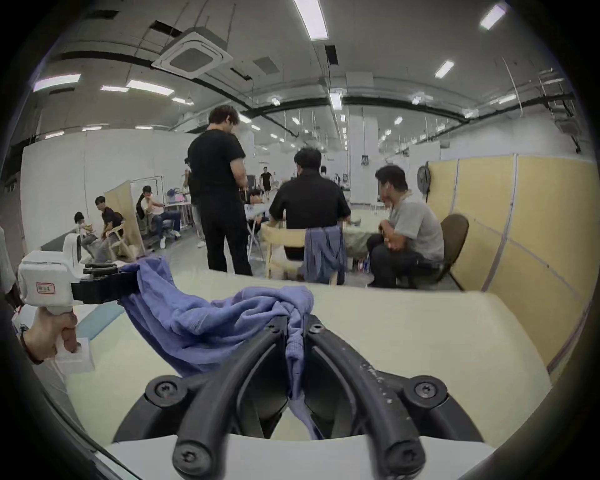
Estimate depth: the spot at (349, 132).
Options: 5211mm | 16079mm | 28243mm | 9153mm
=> 5211mm
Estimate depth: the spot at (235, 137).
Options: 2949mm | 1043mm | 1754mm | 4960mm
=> 1043mm
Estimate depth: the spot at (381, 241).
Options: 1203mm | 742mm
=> 1203mm
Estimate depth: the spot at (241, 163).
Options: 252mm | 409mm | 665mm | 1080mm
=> 1080mm
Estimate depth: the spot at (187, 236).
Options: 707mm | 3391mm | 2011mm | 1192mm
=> 3391mm
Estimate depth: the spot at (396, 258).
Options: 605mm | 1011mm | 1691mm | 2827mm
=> 1011mm
